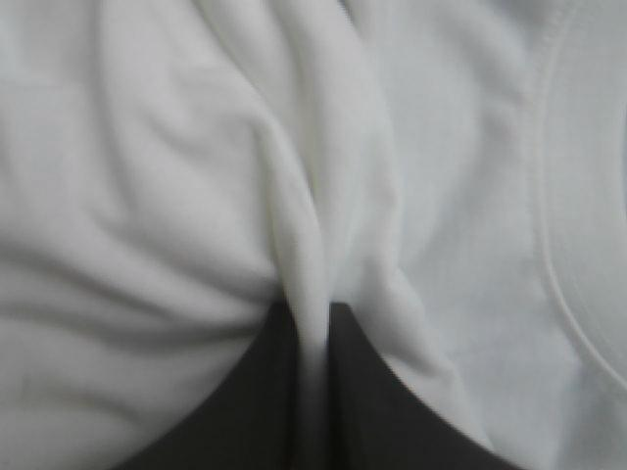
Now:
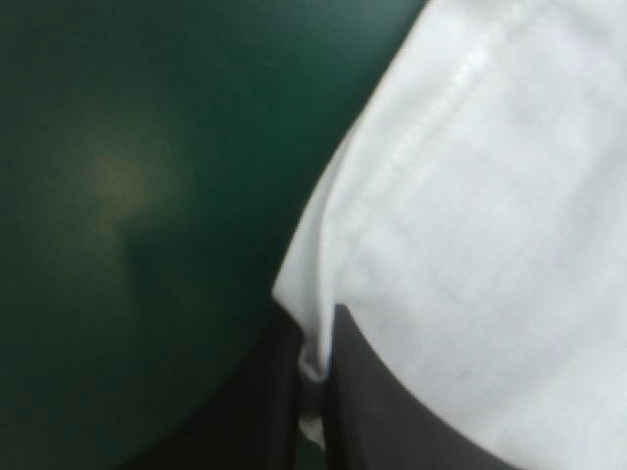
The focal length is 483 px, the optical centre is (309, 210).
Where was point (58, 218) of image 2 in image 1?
out of view
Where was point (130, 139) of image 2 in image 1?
out of view
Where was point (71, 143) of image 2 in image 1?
out of view
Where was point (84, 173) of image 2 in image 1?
out of view
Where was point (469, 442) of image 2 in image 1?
on the gripper
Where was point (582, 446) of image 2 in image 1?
out of view
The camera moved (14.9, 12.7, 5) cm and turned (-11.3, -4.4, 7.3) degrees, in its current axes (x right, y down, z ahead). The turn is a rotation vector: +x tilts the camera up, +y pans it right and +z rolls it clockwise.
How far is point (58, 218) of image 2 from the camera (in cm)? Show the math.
In image 1: out of view, so can't triangulate
Depth by eye: about 11.1 cm
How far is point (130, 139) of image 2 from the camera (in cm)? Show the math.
In image 1: out of view, so can't triangulate
Depth by eye: about 10.6 cm
